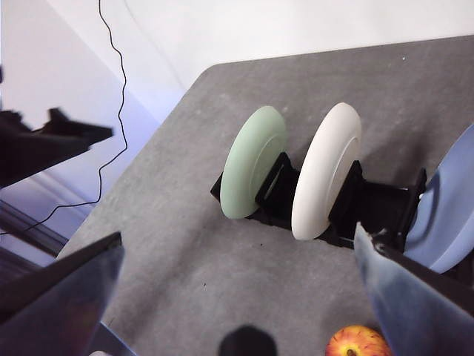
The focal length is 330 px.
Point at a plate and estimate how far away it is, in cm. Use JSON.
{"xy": [335, 147], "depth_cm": 39.2}
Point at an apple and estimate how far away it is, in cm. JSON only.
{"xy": [356, 340], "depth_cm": 36.3}
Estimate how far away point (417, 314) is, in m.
0.095
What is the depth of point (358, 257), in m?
0.132
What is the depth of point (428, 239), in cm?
43.2
